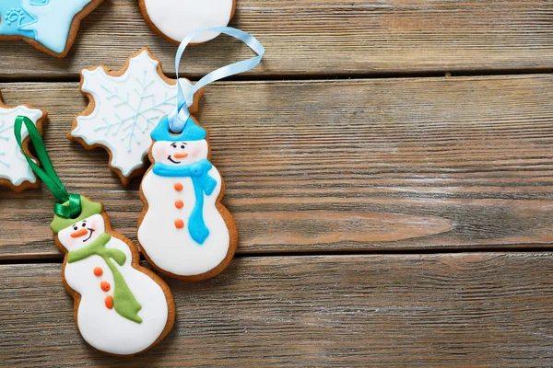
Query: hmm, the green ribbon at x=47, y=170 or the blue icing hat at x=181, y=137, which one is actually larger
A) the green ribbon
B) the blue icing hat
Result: A
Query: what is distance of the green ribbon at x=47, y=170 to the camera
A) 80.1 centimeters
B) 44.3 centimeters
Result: B
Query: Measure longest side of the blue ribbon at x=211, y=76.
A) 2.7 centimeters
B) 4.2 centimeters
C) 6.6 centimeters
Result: C
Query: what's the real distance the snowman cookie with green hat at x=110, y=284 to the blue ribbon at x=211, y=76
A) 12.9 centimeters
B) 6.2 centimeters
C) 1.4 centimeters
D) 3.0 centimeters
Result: A
